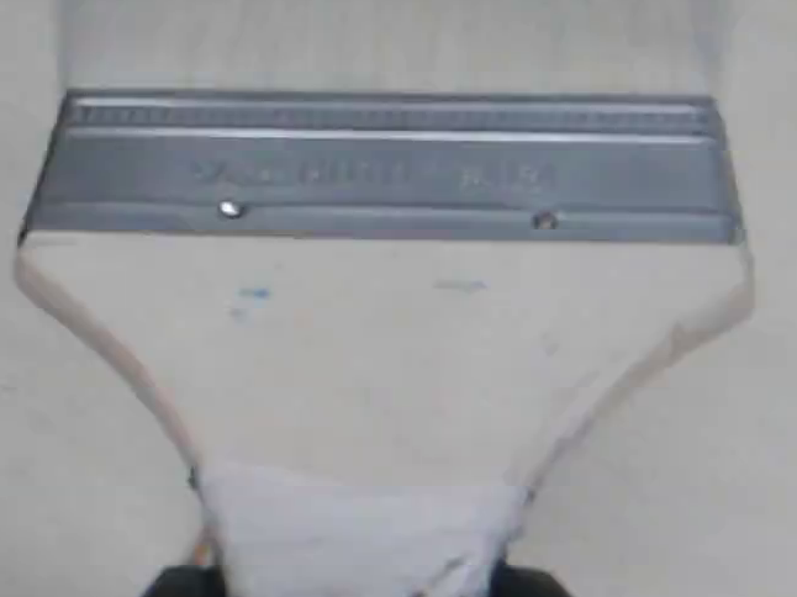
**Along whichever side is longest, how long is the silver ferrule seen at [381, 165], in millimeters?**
79 mm

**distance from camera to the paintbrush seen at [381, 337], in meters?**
0.119 m

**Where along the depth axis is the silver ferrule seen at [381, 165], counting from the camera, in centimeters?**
12.9 cm

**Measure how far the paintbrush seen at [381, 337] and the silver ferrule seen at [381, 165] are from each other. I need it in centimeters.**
2.3 cm

